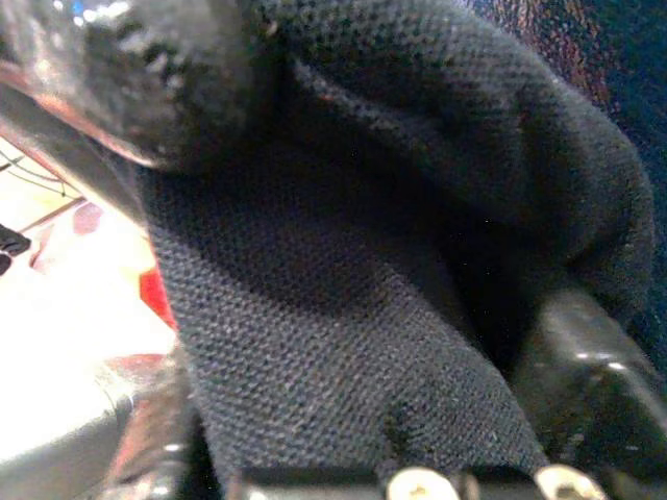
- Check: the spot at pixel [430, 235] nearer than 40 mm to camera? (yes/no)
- No.
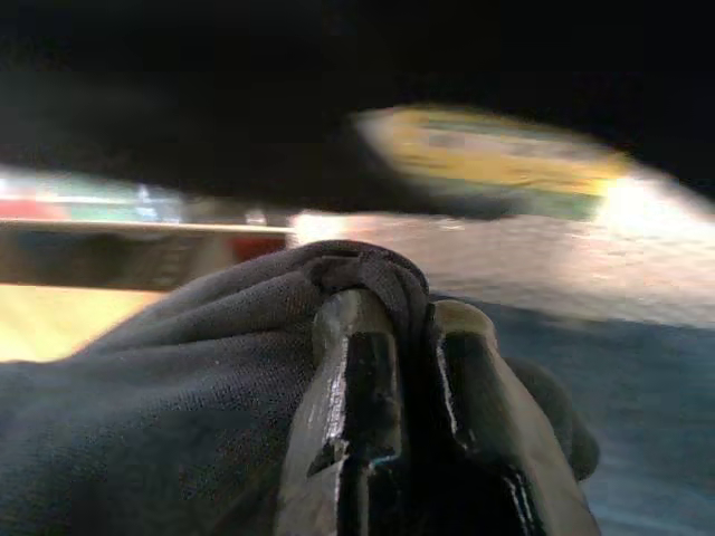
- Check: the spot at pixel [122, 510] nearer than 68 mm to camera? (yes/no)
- No.
